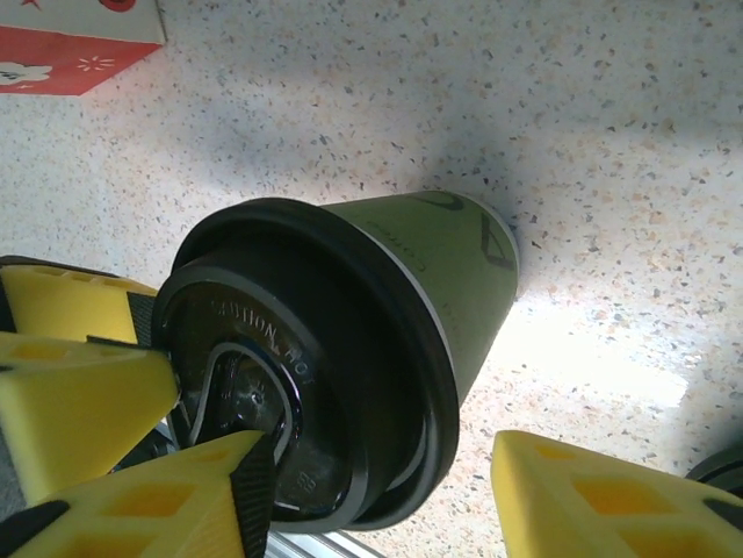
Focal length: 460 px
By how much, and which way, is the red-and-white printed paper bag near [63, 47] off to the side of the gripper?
left by 15.6 centimetres
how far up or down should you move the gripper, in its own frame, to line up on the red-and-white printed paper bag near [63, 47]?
up by 7.9 centimetres
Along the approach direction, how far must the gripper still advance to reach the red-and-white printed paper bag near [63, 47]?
18.2 centimetres
